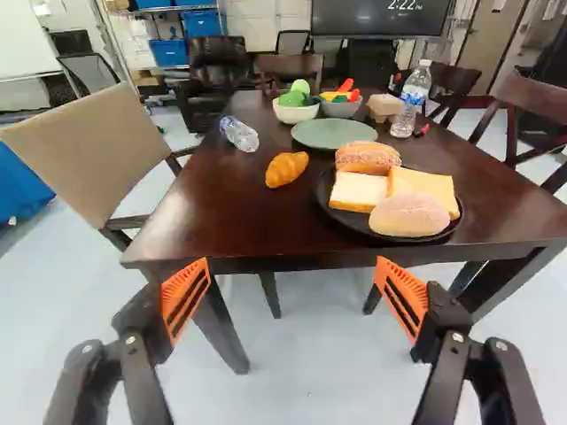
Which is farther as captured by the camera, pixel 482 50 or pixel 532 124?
pixel 482 50

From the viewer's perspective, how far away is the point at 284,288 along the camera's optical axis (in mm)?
1031

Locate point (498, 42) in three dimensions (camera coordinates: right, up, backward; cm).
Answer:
(366.9, 319.3, -356.9)

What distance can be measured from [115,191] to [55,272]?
992 millimetres

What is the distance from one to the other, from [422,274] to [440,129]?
29.20 inches

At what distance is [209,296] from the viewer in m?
0.42

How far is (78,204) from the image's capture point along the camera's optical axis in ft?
1.75

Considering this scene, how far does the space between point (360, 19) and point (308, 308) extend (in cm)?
316.4

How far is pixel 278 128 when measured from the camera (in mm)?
691

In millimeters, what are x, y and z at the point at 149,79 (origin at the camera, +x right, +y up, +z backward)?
(-2142, 2114, -3105)

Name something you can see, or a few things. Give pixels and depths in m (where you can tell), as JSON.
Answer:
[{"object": "upright water bottle", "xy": [415, 80]}, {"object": "label", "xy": [411, 96], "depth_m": 0.562}]

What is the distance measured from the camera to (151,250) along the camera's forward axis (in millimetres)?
306

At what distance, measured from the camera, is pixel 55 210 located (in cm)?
152.3

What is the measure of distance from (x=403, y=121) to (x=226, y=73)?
266.2 centimetres

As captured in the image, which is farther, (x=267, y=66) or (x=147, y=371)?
(x=267, y=66)

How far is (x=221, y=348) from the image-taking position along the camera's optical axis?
58.2 cm

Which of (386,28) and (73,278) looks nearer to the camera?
(73,278)

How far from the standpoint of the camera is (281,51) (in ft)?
8.14
